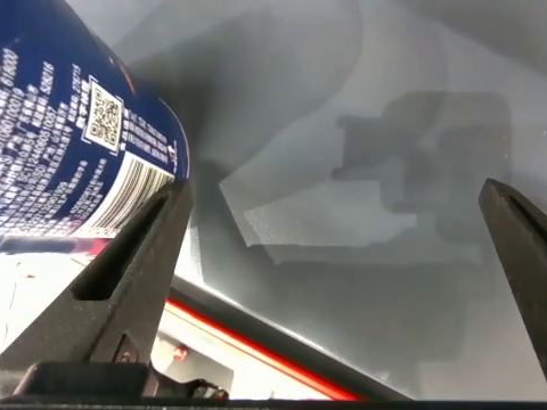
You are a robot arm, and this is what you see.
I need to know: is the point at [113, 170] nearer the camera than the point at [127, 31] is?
yes
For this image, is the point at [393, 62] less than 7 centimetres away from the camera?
no
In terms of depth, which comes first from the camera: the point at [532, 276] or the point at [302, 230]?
the point at [532, 276]
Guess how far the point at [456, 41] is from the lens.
14.2 centimetres
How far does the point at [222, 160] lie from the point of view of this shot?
14.2 centimetres
